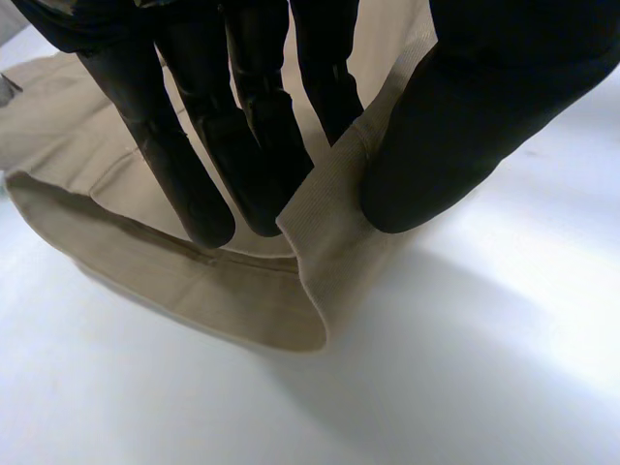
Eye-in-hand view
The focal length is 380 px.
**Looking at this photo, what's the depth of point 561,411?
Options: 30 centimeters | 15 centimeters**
15 centimeters

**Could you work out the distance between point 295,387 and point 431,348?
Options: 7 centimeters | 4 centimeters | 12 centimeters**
7 centimeters

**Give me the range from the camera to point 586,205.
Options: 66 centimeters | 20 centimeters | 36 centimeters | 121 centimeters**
20 centimeters

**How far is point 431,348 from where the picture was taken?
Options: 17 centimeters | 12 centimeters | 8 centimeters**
17 centimeters

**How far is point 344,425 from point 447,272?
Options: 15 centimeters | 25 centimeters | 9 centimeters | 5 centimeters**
9 centimeters

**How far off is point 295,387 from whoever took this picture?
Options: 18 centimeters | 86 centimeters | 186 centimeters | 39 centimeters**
18 centimeters

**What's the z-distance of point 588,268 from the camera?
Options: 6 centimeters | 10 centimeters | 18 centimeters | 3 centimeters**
18 centimeters

